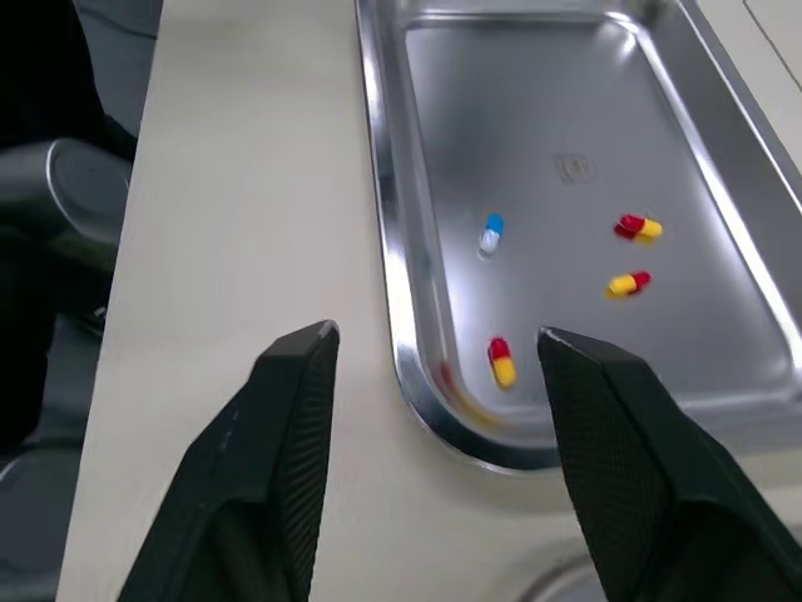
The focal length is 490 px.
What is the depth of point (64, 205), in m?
0.352
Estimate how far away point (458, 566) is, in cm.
17.8
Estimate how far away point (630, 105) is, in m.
0.292
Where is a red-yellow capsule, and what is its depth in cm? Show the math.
Position in the image: (501, 361)
Opposite edges: (495, 339), (509, 388)
Size in pixels = √((509 - 495)² + (388 - 339)²) = 51 px
True size ≈ 2.3 cm
Depth = focal length · true size / size in pixels = 490 · 2.3 / 51 = 22.1 cm
